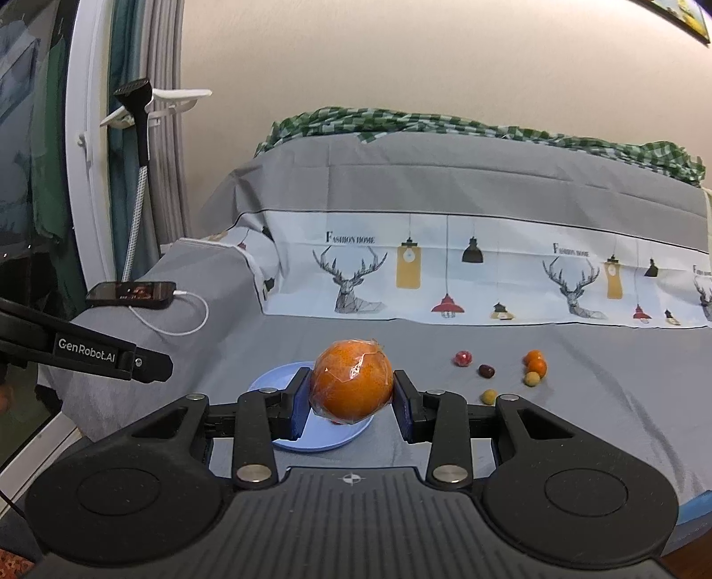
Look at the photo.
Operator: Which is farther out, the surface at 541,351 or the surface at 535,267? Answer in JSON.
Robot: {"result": "surface at 535,267"}
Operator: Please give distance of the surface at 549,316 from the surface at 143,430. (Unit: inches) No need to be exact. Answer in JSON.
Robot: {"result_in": 34}
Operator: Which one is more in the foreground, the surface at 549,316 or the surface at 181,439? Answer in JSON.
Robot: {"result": "surface at 181,439"}
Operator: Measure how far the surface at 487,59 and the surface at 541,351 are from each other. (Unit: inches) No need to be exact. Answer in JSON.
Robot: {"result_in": 35}
